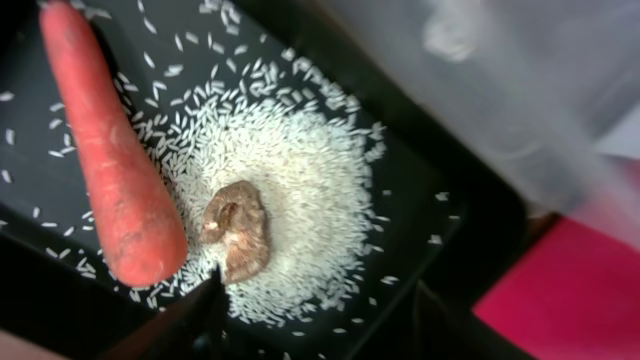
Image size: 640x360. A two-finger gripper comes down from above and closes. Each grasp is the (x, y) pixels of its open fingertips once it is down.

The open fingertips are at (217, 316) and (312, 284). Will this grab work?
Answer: No

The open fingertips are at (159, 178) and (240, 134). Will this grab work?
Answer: No

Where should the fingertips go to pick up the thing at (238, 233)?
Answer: [[194, 241], [288, 206]]

